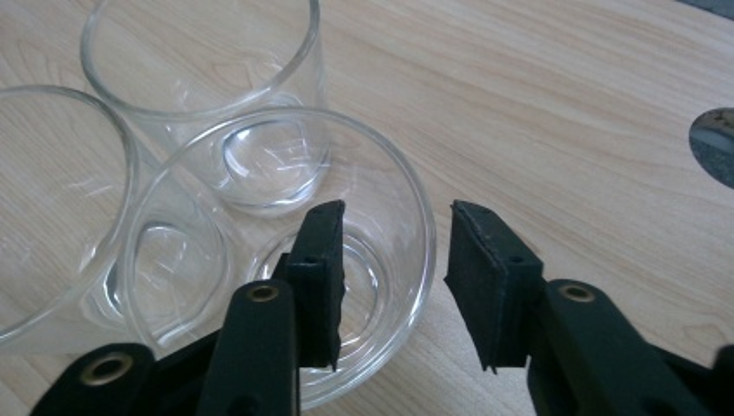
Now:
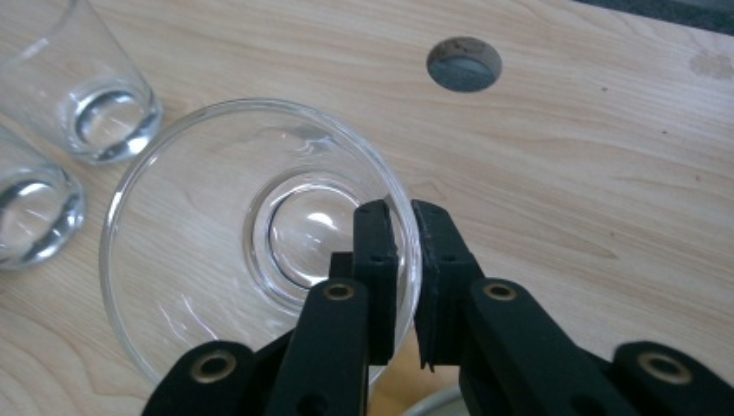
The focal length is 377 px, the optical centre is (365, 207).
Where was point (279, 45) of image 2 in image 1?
[483, 81]
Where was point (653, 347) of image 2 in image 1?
on the gripper
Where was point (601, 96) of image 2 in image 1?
out of view
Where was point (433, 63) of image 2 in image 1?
[696, 141]
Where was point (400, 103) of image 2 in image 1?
[657, 194]
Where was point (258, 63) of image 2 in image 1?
[456, 101]
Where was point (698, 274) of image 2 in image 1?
out of view
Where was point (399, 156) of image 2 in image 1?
[661, 276]
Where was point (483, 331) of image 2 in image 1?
on the gripper
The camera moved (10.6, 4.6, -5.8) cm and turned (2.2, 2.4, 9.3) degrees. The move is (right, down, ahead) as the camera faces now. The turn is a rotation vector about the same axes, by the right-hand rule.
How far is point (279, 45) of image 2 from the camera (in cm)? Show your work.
Same point in image 1: (483, 81)
Lens distortion: small
With the camera's turn undone = (483, 81) rotated by (-2.2, -2.4, -9.3) degrees = (444, 82)
Disparity in x = 444 - 279 = 165 px
Pixels from centre = 444 - 365 = 79 px
Depth = (focal length * move right - pixels from centre * move ahead) / disparity = (377 * 10.6 - 79 * (-5.8)) / 165 = (3996.2 - (-458.2)) / 165 = 4454.4 / 165 = 27.0 cm
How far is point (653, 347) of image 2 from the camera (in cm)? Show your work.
Same point in image 1: it moves with the camera, so can't triangulate
Depth by eye ≈ 6.0 cm
